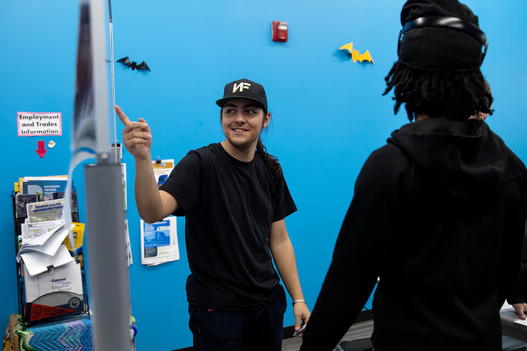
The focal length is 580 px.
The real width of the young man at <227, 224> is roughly 0.54 m.
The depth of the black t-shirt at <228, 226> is 2.09 m.
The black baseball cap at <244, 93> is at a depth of 2.19 m.
